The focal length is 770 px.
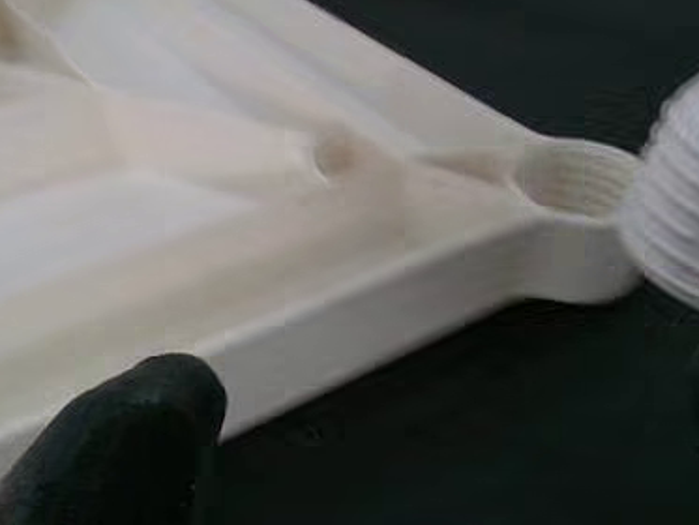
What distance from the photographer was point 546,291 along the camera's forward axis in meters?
0.239

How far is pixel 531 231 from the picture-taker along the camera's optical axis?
0.232 m

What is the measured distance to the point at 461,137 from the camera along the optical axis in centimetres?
28.1

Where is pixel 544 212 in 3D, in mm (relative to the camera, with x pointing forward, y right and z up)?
(232, 60, 15)

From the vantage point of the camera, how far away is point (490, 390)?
235mm

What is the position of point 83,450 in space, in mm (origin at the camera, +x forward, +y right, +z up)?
(73, -25, -18)

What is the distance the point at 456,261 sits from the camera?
0.224 m

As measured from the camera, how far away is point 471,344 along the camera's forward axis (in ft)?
0.818

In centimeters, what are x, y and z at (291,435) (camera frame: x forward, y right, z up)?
(22.3, -1.7, -5.1)

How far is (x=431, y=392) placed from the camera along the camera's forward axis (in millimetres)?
235

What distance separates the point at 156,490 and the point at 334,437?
148 mm

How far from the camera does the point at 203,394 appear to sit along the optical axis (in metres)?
0.093

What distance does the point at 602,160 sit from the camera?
0.246m
